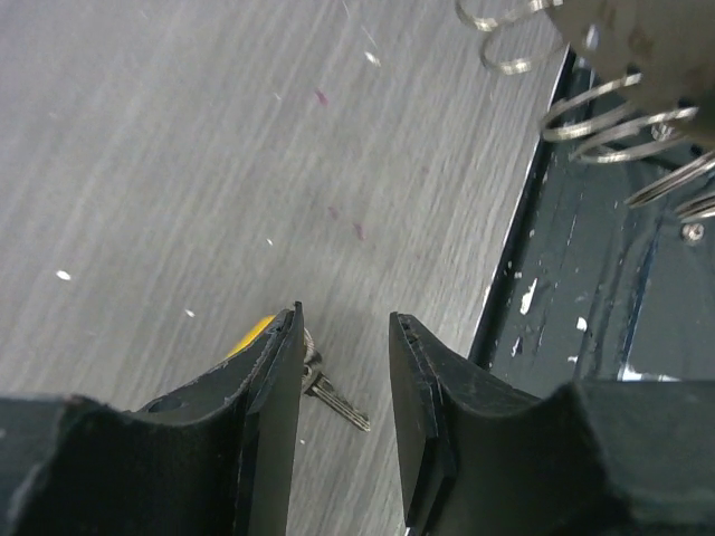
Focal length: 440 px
**Camera-to-small silver key range? Give it in centimeters. Round it. Reply in plain English.**
20 cm.

**Can you measure pixel [133, 400] to pixel [403, 197]? Give it in centimeters. Round it. Reply in plain English.**
Straight line: 16 cm.

**Checking: how far is pixel [171, 37] from my camera right now? Give it in centimeters. Round it. Reply in plain English.**
About 23 cm from the camera.

